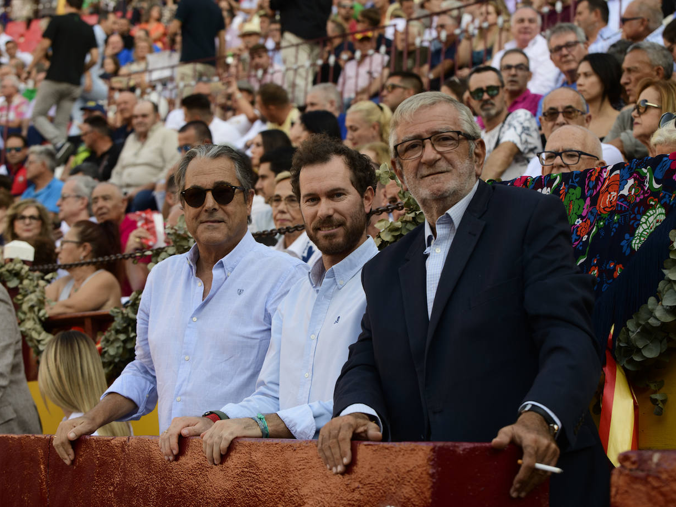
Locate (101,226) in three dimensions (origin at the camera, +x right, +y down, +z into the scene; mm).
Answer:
(-2207, -255, 8339)

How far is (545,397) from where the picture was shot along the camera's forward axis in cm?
228

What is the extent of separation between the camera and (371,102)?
8324 mm

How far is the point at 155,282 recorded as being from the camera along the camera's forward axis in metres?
4.22

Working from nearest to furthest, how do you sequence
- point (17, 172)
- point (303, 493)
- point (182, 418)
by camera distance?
point (303, 493)
point (182, 418)
point (17, 172)

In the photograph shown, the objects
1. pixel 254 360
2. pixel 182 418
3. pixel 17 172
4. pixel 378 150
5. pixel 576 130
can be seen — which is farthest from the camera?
pixel 17 172

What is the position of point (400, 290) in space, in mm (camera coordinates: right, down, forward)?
(204, 122, 2902)

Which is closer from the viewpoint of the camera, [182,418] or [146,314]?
[182,418]

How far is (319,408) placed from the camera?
3.10 metres

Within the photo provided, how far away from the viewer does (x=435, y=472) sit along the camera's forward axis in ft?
7.17

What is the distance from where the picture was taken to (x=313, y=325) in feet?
11.5

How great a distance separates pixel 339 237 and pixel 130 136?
936 centimetres

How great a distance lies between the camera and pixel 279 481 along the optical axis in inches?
105

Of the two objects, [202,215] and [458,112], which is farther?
[202,215]

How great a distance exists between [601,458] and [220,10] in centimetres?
1330

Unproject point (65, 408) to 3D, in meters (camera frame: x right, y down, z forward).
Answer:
(-1.63, 0.93, 5.37)

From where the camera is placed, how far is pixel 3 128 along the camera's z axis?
682 inches

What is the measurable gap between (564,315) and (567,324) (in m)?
0.03

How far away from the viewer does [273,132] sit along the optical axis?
29.3 ft

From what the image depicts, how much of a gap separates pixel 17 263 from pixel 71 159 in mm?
6677

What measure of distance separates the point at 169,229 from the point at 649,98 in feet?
11.5

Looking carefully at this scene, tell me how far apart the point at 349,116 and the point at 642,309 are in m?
4.93

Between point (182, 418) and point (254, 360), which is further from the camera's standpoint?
point (254, 360)
